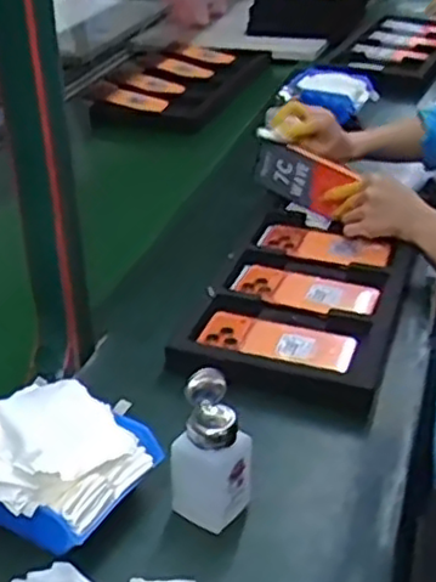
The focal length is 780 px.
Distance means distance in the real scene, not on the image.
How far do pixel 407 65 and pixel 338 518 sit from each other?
4.666 feet

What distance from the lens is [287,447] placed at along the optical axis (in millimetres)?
734

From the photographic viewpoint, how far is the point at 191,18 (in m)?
2.03

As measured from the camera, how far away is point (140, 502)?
705 millimetres

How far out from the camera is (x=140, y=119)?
1.60 meters

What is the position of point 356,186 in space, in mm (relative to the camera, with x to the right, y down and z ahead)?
(187, -139, 1107)

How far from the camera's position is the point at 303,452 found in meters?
0.73

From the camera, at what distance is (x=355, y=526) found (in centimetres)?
65.7

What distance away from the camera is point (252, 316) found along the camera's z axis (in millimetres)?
922

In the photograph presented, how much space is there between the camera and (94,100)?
1.59m

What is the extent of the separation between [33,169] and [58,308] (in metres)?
0.15

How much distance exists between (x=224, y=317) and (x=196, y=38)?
1290mm

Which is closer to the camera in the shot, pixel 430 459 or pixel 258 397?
pixel 258 397

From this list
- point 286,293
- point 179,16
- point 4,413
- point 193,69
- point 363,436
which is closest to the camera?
point 4,413

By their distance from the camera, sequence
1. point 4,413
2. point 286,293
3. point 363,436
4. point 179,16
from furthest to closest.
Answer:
point 179,16, point 286,293, point 363,436, point 4,413

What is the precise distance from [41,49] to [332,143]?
58.0cm

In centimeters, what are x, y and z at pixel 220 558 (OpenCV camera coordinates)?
(0.3, 21.9, 62.1)

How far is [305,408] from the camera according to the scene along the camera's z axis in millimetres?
791

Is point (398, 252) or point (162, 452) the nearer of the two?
point (162, 452)

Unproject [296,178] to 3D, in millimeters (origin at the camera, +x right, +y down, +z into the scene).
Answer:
(111, -157, 1148)

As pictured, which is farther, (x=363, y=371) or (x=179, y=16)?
(x=179, y=16)

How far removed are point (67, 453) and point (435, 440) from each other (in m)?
0.65

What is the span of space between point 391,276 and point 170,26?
122.1cm
